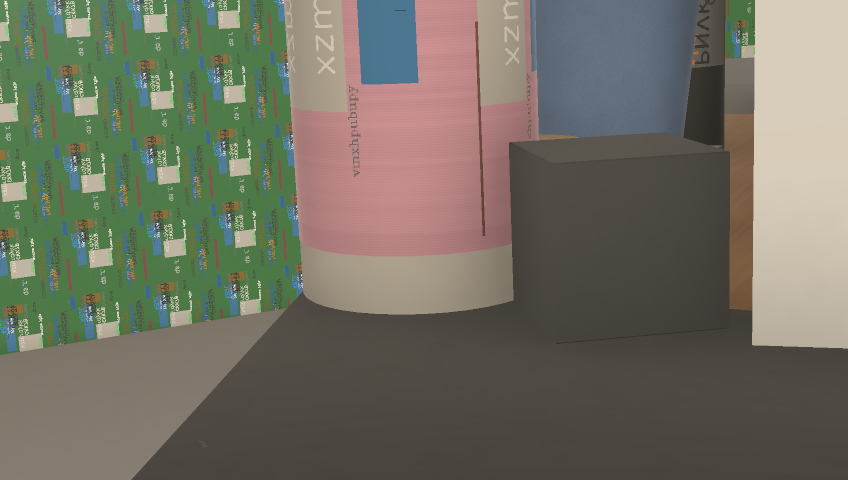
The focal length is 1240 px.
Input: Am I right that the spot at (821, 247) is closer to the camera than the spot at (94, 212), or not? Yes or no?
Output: yes
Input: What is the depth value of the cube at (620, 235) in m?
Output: 0.28 m
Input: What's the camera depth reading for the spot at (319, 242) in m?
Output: 0.32 m
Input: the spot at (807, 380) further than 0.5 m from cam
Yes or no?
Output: no
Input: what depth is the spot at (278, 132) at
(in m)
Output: 3.98 m
